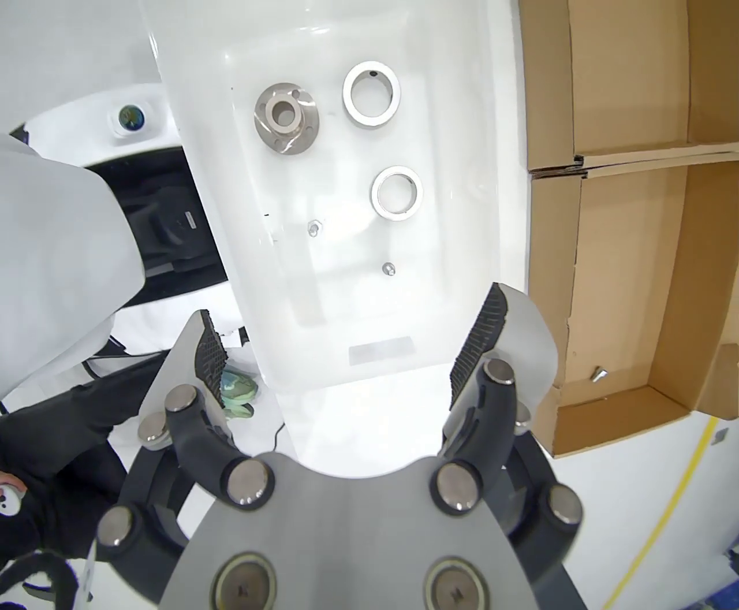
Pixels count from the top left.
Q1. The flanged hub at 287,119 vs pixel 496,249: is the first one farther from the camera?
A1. no

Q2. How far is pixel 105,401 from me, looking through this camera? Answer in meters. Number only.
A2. 0.676

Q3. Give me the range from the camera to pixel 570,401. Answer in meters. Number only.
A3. 0.366

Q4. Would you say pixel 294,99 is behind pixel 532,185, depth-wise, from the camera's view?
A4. no

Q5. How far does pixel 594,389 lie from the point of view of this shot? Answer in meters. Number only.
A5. 0.362

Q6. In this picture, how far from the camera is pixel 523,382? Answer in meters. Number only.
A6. 0.084

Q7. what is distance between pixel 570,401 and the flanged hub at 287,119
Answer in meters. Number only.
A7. 0.485

